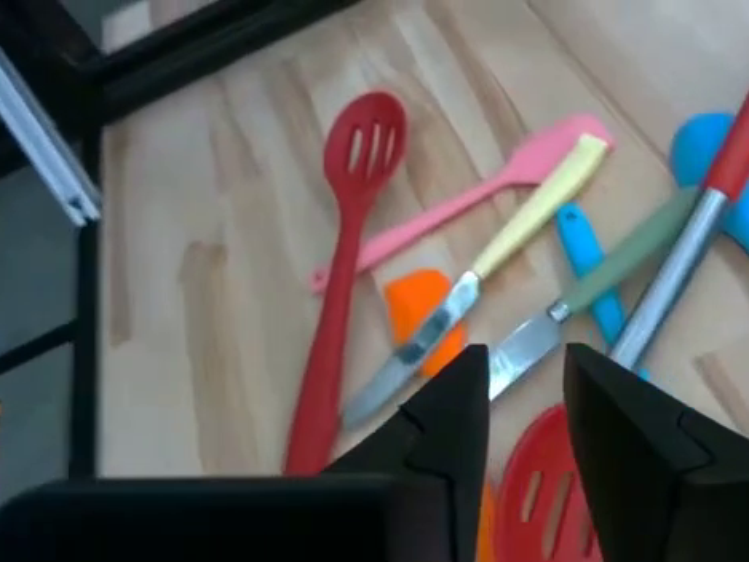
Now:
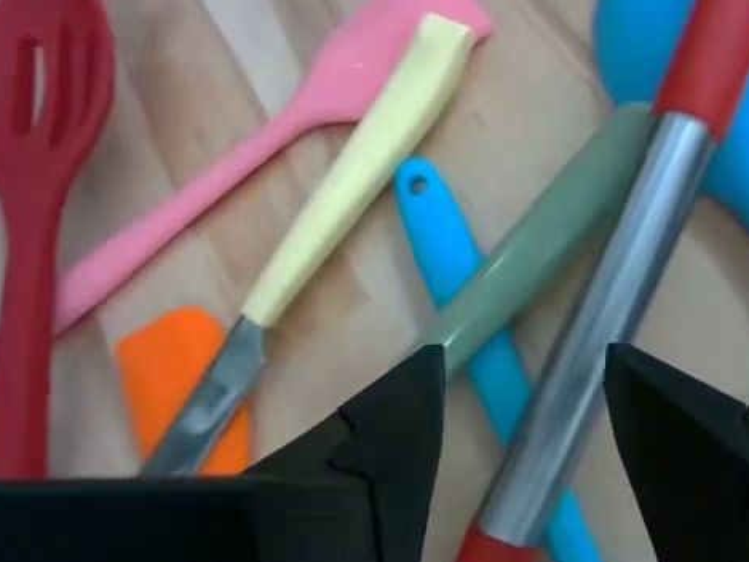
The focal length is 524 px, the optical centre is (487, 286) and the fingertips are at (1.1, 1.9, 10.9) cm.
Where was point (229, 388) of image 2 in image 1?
[451, 315]
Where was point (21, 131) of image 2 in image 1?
[346, 172]
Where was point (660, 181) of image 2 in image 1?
[701, 218]
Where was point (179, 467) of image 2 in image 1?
[415, 359]
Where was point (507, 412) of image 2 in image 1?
[611, 330]
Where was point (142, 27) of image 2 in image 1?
[408, 127]
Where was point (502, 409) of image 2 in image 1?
[609, 328]
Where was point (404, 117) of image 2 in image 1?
[568, 183]
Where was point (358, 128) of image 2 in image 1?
[541, 187]
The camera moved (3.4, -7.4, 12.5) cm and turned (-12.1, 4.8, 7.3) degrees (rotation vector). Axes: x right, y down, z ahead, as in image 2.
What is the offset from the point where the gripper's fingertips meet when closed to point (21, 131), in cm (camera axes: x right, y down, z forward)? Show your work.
Same point in image 1: (346, 172)
Lens distortion: small
Corrected for the turn = (346, 172) rotated by (12.1, -4.8, -7.3) degrees = (264, 68)
Shift in x = 264 − 21 = 243 px
Pixels from centre = 264 − 487 = -223 px
Depth = (focal length × move right − pixels from centre × move ahead) / shift = (524 × 3.4 − (-223) × 12.5) / 243 = (1781.6 − (-2787.5)) / 243 = 4569.1 / 243 = 18.8 cm
Right of the camera ≈ -17.0 cm
Down from the camera ≈ -5.6 cm
Offset = (right, down, depth) − fingertips = (-17.0, -5.6, 18.8) − (1.1, 1.9, 10.9) = (-18.1, -7.5, 7.9) cm
Between the fingers? no
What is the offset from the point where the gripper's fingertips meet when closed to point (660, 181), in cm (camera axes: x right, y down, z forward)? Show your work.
Same point in image 1: (701, 218)
Lens distortion: small
Corrected for the turn = (701, 218) rotated by (12.1, -4.8, -7.3) degrees = (644, 79)
Shift in y = 79 − 181 = -102 px
Pixels from centre = 79 − 286 = -207 px
Depth = (focal length × move down − pixels from centre × move ahead) / shift = (524 × (-7.4) − (-207) × 12.5) / (-102) = (-3877.6 − (-2587.5)) / (-102) = -1290.1 / (-102) = 12.6 cm
Right of the camera = (x − centre x) × depth / focal length = (660 − 487) × 12.6 / 524 = 4.2 cm
Down from the camera = (y − centre y) × depth / focal length = (181 − 286) × 12.6 / 524 = -2.5 cm
Offset = (right, down, depth) − fingertips = (4.2, -2.5, 12.6) − (1.1, 1.9, 10.9) = (3.1, -4.4, 1.7) cm
Between the fingers? no
